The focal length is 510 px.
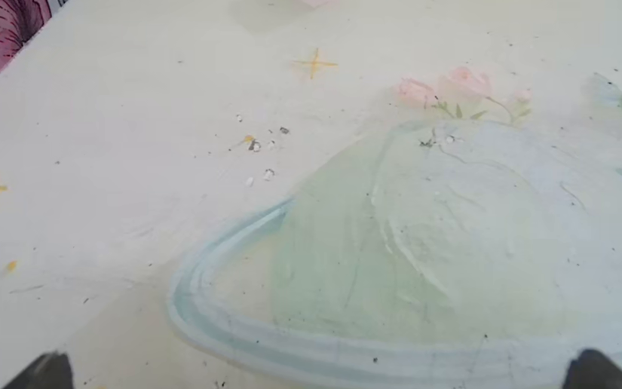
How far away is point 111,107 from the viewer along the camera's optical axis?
30.4 cm

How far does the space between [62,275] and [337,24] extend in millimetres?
229

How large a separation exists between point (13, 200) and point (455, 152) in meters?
0.230

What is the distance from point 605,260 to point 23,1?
44.8cm

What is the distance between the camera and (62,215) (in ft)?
0.843

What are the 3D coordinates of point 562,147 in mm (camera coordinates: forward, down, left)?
(280, -26, -140)

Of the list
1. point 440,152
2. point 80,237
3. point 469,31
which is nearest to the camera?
point 80,237

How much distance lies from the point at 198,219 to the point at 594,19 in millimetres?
313

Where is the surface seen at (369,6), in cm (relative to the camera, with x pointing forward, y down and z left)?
(37.1, -13.6, -4.5)

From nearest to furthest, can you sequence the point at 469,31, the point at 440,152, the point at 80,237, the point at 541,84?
the point at 80,237
the point at 440,152
the point at 541,84
the point at 469,31

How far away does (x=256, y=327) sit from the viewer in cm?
22.2

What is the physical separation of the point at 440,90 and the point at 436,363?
161 millimetres

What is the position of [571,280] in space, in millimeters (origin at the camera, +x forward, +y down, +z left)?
(232, 33, -115)

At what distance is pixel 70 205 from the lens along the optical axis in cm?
26.1

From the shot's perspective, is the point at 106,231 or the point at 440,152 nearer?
the point at 106,231

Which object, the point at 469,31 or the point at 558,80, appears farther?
the point at 469,31

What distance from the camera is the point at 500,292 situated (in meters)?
0.229

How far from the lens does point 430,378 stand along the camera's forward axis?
20.9cm

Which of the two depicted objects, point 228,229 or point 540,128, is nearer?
point 228,229

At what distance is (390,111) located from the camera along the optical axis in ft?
0.984

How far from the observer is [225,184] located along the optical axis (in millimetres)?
268

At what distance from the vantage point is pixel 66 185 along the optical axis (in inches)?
10.56

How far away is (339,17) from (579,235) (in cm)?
21.1
